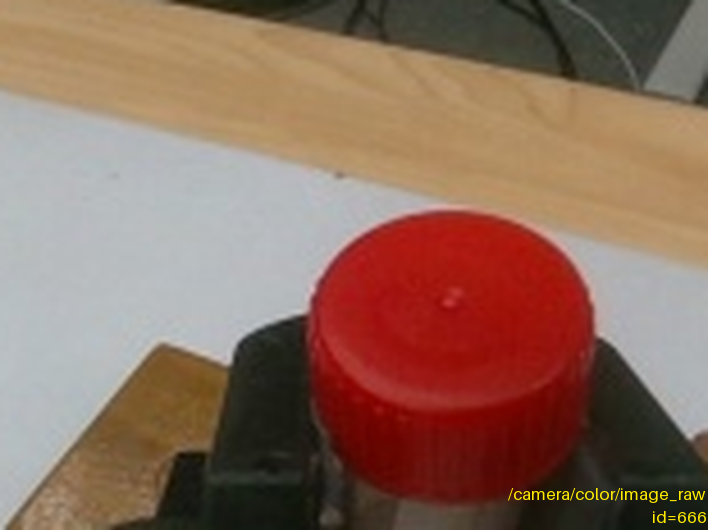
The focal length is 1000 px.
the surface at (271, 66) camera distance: 37.7 cm
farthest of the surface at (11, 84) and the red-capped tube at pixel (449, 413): The surface at (11, 84)
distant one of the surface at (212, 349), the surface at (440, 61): The surface at (440, 61)
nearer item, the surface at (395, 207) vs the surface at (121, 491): The surface at (121, 491)
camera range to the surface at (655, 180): 31.5 cm
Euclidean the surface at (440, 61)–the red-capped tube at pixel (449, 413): 32.5 cm
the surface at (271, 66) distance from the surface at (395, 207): 11.9 cm
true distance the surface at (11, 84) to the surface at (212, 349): 18.5 cm
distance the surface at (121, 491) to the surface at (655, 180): 23.8 cm
